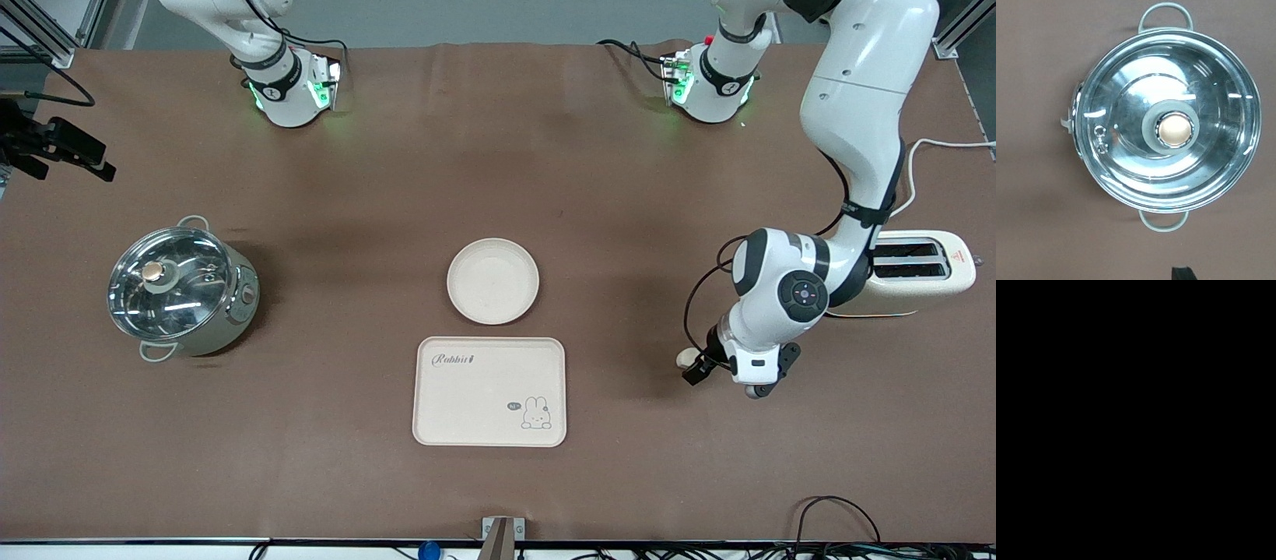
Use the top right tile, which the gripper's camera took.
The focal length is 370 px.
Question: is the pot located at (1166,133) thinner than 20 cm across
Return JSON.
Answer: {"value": false}

